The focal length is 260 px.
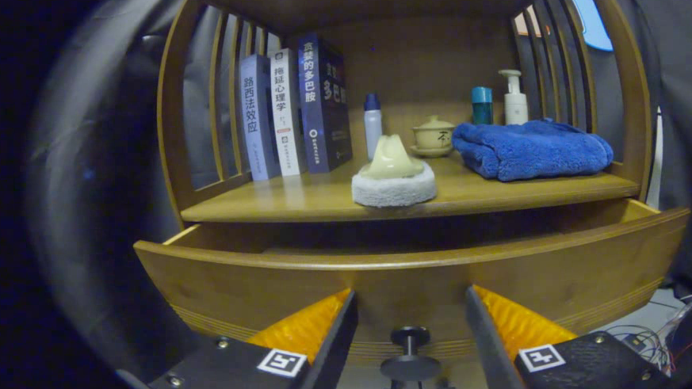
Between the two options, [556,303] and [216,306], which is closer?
[556,303]

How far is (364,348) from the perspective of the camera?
150 millimetres

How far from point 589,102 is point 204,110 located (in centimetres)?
81.5

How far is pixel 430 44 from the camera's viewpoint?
452 mm

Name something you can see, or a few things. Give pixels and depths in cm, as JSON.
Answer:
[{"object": "teal cylindrical container", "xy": [482, 105], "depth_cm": 38.5}, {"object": "countertop", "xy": [311, 199], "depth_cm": 26.9}, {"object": "blue cap", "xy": [372, 101], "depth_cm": 43.9}, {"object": "folded blue plush towel", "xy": [532, 149], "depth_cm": 20.2}, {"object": "saucer", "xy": [432, 153], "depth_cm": 41.2}, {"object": "curved wooden drawer", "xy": [407, 280], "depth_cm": 13.4}]

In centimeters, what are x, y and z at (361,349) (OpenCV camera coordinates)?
(0.3, 12.3, 15.0)

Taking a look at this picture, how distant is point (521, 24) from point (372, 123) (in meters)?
0.425

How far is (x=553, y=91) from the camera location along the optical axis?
29.5 centimetres

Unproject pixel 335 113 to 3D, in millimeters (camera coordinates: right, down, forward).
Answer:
(-25, -168, 457)

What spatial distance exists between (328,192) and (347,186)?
0.026 meters

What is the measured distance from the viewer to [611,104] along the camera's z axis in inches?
15.08

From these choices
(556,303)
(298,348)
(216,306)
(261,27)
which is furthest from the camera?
(261,27)

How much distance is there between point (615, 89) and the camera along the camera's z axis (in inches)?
14.25

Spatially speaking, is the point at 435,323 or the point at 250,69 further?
the point at 250,69

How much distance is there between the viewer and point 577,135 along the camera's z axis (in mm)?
204

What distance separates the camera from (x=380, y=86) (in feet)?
1.660

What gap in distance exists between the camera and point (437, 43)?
1.466 ft

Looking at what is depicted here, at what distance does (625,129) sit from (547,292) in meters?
0.236
